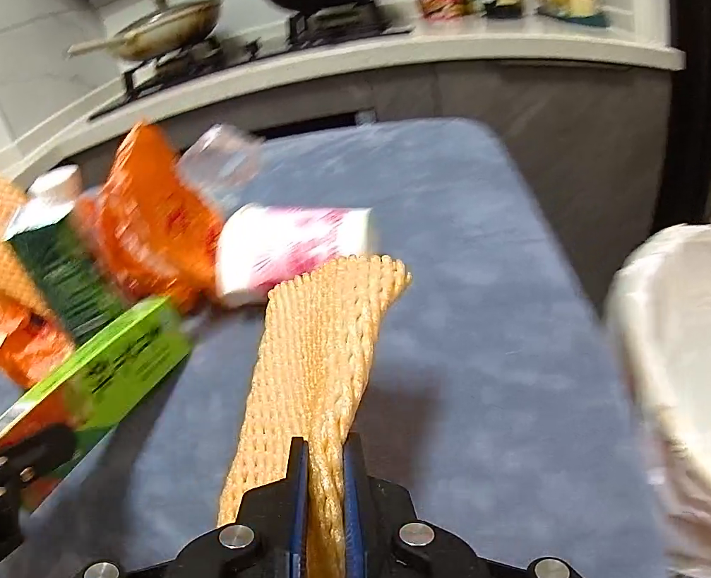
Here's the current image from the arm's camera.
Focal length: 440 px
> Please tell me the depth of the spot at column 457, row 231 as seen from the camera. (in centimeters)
It's 31.9cm away.
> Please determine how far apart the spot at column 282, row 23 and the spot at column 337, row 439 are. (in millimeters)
Around 1346mm, point to point.
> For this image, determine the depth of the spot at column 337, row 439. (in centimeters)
11.5cm or so.
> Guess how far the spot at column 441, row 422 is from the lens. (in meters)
Somewhere near 0.200m.
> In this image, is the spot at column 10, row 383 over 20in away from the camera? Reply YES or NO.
NO
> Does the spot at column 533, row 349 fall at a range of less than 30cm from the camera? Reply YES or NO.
YES
